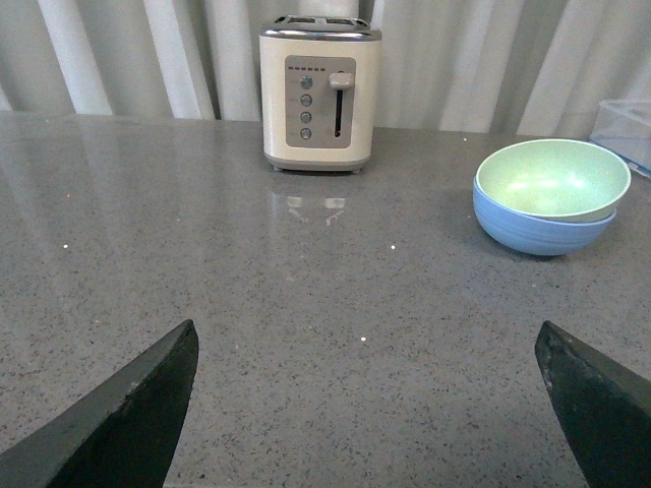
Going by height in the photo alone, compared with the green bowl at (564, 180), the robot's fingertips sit lower.
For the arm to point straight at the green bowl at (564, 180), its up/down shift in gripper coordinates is 0.084 m down.
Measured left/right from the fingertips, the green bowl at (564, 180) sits 0.251 m to the right.
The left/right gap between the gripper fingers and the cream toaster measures 0.014 m to the left.
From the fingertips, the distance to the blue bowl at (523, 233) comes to 0.323 m.
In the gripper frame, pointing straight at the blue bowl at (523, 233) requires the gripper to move down.
